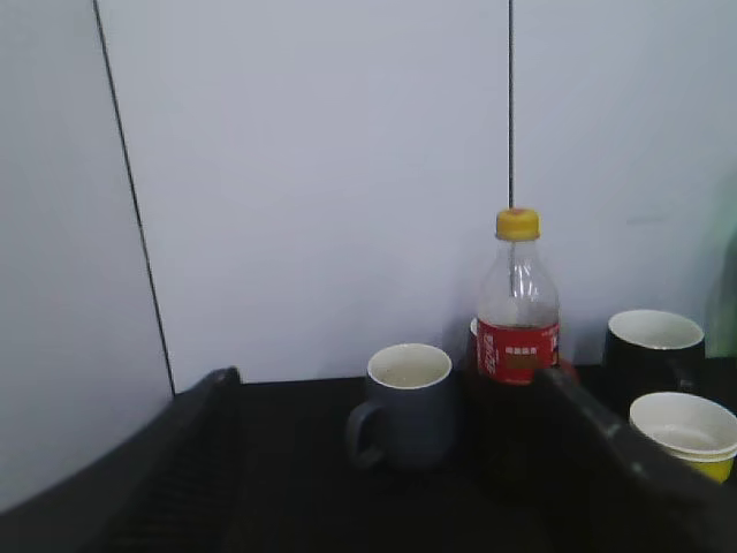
Camera distance of the gray cup at (409, 406)? Measure in metres. Answer in JSON.
Answer: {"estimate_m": 0.470}
Camera distance of the surface at (471, 400)? Measure in metres. Answer in JSON.
Answer: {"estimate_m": 0.506}
Camera distance of the surface at (493, 421)? Measure in metres. Answer in JSON.
Answer: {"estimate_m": 0.436}
Camera distance of the surface at (369, 408)? Measure in metres. Answer in JSON.
Answer: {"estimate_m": 0.473}
Camera distance of the surface at (615, 131)? Measure in metres. Answer in JSON.
Answer: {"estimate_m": 0.570}
Camera distance of the surface at (334, 535)? Measure in metres. Answer in JSON.
Answer: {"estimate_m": 0.427}
At what distance from the camera does the surface at (594, 190) appear? Measure in metres. Answer in JSON.
Answer: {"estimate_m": 0.587}
